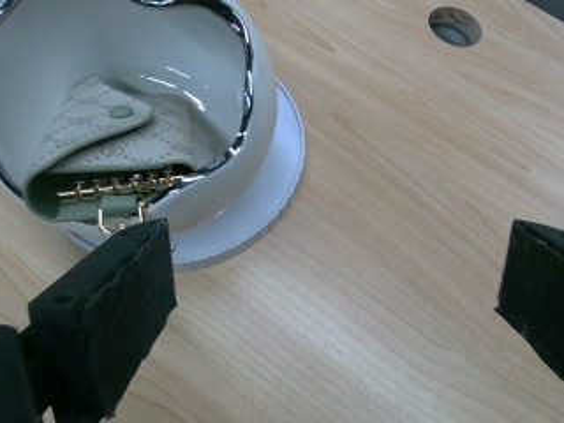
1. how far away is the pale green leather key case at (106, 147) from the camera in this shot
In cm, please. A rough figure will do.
16 centimetres
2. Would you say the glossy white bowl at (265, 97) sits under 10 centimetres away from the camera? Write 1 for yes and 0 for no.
0
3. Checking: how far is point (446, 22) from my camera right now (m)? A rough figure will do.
0.34 metres
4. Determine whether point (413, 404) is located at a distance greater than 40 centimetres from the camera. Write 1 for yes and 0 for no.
0
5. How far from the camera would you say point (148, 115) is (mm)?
176 millimetres
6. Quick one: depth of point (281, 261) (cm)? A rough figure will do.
23 centimetres
